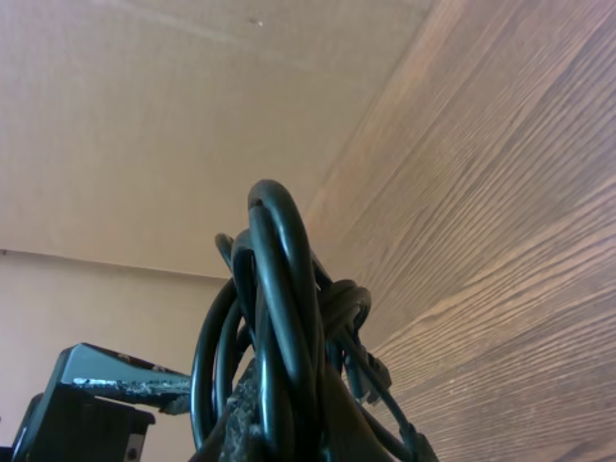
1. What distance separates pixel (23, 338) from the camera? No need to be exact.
Around 38 in.
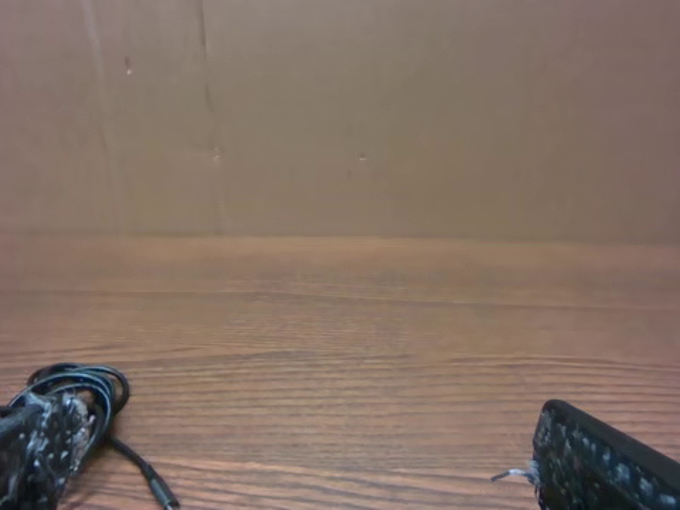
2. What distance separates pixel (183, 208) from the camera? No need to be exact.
Around 25 in.
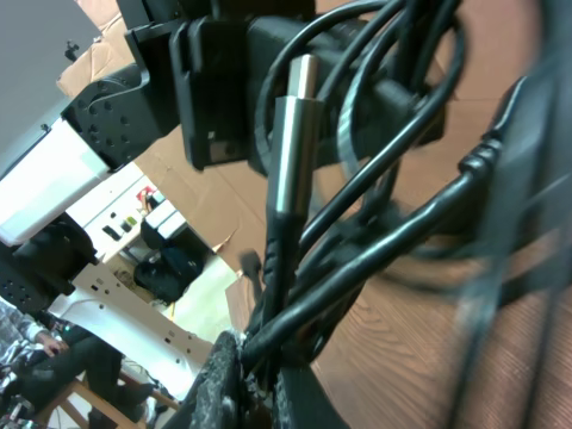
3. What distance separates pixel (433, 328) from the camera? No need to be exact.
Around 21 in.
